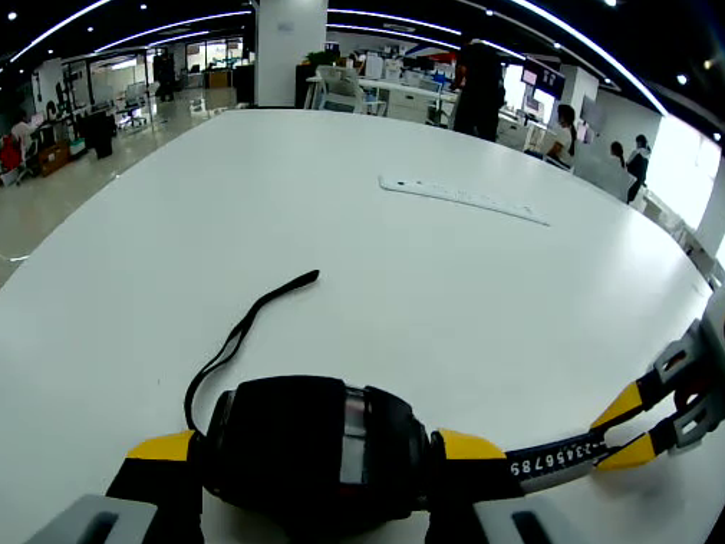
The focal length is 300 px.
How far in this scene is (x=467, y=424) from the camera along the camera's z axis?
0.16m

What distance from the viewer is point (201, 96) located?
4.35 m

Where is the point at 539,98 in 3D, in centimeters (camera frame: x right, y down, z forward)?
(209.4, -204.3, 265.4)

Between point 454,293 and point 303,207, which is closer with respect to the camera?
point 454,293

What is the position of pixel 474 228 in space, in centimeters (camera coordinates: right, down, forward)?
(14.0, -5.5, 35.8)

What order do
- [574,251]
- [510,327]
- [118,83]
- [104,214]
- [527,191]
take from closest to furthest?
[510,327] < [104,214] < [574,251] < [527,191] < [118,83]

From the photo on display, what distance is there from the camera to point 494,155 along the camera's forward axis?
750 millimetres

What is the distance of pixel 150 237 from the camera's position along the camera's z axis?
25.3cm

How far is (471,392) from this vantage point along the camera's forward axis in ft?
0.59

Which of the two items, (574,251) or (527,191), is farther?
(527,191)

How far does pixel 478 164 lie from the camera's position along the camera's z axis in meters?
0.62

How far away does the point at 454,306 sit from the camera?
0.790ft

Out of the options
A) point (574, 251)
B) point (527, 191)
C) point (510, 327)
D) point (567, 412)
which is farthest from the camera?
point (527, 191)

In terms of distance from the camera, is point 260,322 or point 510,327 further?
point 510,327

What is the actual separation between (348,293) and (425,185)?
273 millimetres

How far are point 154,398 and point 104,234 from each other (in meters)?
0.23

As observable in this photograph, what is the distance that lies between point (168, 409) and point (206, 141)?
0.56m

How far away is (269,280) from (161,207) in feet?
0.65

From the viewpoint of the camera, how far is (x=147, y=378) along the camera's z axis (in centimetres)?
14.5

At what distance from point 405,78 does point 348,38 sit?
1.86 m

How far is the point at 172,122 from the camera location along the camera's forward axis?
3575mm

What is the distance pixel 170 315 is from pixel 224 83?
20.197 ft

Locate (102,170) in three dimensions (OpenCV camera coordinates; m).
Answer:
(-2.768, -1.215, 2.259)
